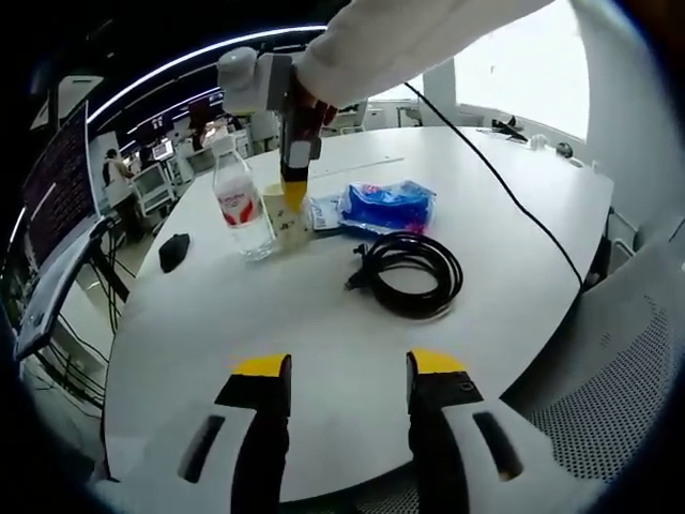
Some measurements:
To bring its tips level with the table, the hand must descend 0.069m.
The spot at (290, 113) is 0.182m above the table.
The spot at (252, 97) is 0.208m above the table.
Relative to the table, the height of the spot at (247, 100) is 0.207m.
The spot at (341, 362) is 0.000m above the table.
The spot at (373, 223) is 0.017m above the table.
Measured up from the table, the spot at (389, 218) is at 0.020m.
